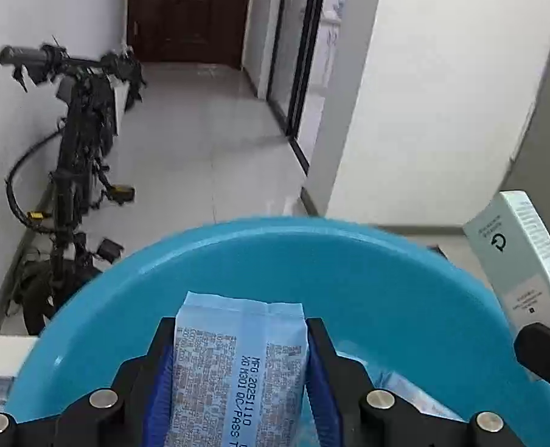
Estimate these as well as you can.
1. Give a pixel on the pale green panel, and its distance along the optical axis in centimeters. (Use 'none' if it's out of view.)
none
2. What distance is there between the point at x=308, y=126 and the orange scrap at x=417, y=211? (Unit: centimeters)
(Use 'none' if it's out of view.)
none
